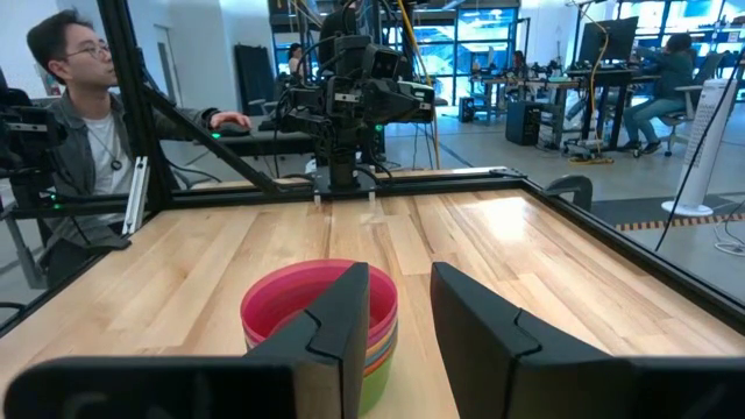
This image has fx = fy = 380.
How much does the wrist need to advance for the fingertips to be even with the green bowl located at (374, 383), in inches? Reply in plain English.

To be level with the green bowl located at (374, 383), the gripper must still advance 4.8in.

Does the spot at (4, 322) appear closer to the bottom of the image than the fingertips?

Yes.

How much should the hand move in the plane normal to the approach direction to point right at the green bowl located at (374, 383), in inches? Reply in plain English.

The sideways and vertical offset from the gripper's axis to the green bowl located at (374, 383) is 0.3in left and 6.4in down.

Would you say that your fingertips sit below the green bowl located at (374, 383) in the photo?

No.

